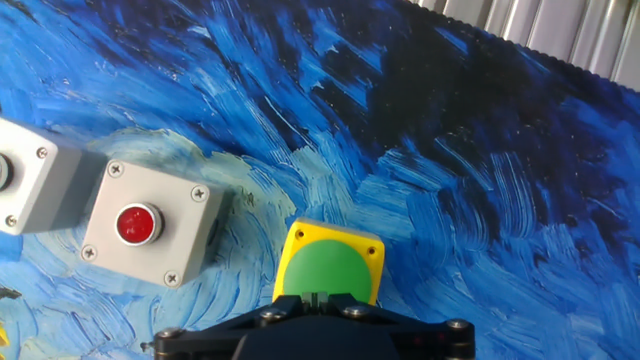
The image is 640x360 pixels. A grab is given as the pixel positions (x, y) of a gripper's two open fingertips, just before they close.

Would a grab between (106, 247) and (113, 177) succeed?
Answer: No

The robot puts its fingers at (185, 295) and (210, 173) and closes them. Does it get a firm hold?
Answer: Yes

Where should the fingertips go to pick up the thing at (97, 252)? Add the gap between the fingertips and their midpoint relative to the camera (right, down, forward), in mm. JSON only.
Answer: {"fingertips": [[119, 276], [174, 163]], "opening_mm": 90, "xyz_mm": [-127, 32, 328]}

